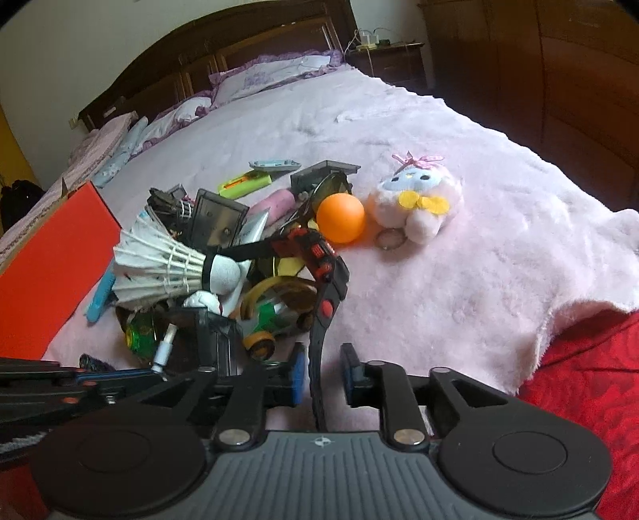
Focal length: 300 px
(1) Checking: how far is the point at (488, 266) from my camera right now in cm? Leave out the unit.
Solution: 18.2
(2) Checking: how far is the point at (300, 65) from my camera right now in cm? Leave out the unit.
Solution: 131.0
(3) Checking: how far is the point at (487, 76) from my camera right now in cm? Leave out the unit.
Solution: 107.0
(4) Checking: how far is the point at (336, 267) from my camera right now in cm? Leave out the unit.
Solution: 15.6
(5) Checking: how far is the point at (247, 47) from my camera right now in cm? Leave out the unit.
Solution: 138.7
